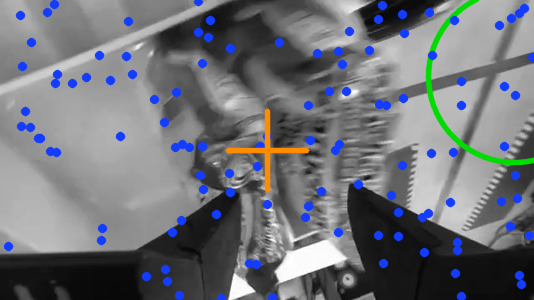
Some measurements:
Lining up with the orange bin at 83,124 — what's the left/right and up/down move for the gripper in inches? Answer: The in-plane displacement between the gripper axis and the orange bin at 83,124 amounts to 5.1 in left and 0.4 in up.
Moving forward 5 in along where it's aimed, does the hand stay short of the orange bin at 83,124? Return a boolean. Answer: False
